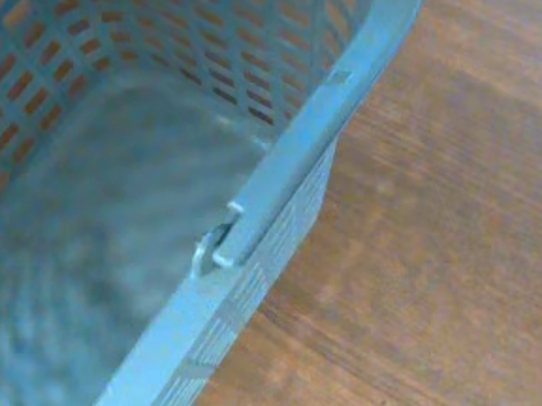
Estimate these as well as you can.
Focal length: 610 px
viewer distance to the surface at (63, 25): 18.3 inches
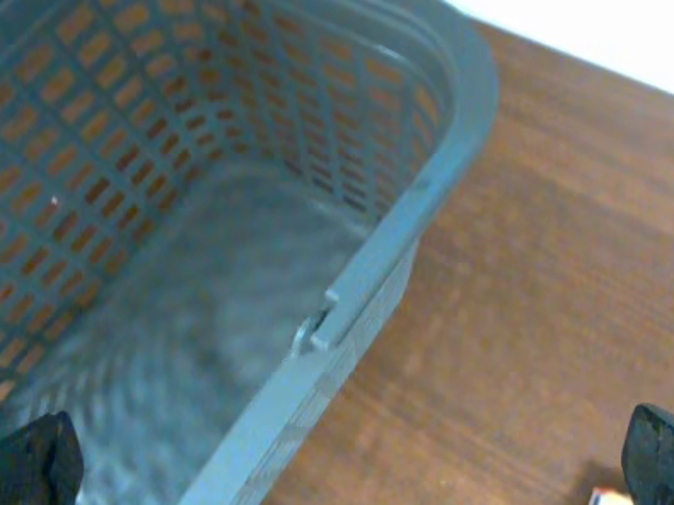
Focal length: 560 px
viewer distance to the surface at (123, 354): 19.4 inches
